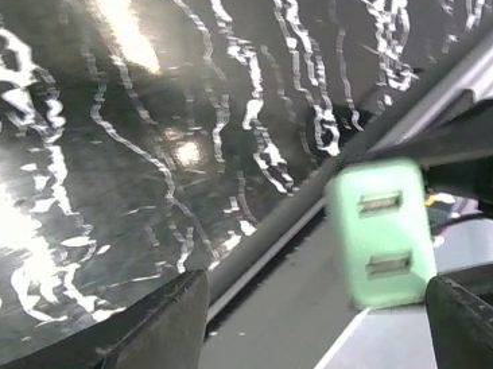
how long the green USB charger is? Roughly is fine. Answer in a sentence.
The physical length of the green USB charger comes to roughly 4 cm.

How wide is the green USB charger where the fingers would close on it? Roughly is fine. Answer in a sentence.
The width across the green USB charger works out to 3 cm.

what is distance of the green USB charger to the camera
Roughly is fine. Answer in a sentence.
The green USB charger appears at a camera distance of 15 cm.

